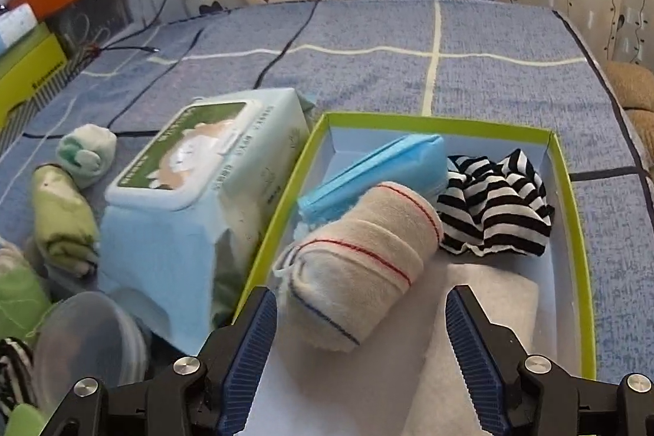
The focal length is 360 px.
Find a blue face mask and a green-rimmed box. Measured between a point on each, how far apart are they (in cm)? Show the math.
Blue face mask: at (413, 162), depth: about 18.8 cm
Green-rimmed box: at (318, 404), depth: about 14.8 cm
Difference in the image plane: about 12.3 cm
Depth difference = 18.8 - 14.8 = 4.0 cm
Distance = sqrt(difference in the image plane^2 + depth difference^2) = sqrt(12.3^2 + 4.0^2) = 12.9 cm
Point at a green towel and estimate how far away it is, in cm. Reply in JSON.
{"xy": [66, 228], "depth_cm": 18.6}
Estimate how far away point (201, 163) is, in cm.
16.2
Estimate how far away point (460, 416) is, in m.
0.119
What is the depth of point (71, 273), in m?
0.213
